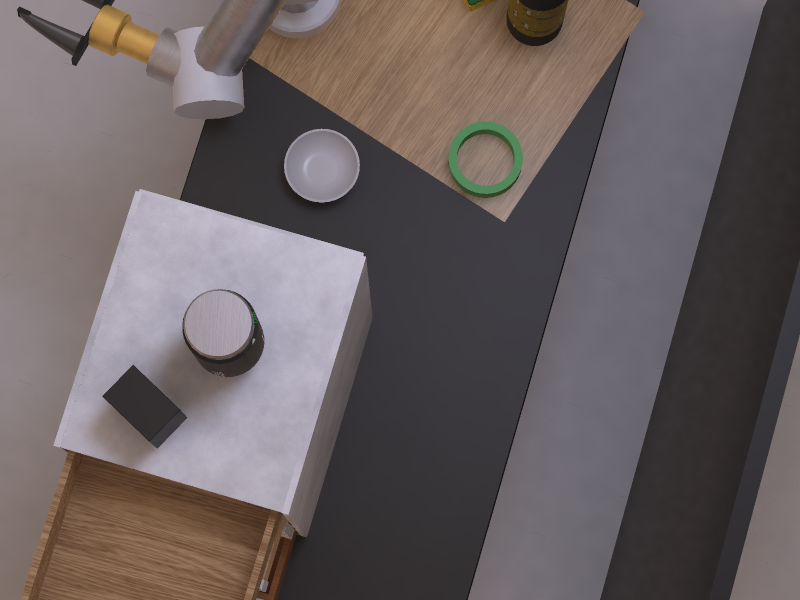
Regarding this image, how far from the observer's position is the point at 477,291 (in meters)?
2.69

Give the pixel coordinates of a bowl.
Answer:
[321,165]

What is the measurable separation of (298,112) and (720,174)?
981 millimetres

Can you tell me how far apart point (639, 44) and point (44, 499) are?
1.27 m

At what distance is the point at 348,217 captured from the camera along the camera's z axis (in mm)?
2707

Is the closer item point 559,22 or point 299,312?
point 299,312

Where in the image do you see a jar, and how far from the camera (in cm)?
(223, 332), 213.9 cm

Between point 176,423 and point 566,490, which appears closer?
point 176,423

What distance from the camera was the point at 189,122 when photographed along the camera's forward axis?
11.590 feet

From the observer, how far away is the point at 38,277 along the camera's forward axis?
137.27 inches

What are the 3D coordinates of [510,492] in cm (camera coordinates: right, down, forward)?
(18.4, 32.0, 342.0)

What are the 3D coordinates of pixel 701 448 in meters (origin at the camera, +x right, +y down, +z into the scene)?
(0.372, 0.183, 2.537)

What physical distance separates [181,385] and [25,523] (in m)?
1.25

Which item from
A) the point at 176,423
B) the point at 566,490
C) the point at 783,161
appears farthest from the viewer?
the point at 566,490

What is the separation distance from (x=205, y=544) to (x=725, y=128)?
155.5cm

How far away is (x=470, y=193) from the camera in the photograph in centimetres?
270.4

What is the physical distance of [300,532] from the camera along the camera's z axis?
2552 mm

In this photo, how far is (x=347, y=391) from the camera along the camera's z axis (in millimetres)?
2608

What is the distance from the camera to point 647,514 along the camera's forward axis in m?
2.99
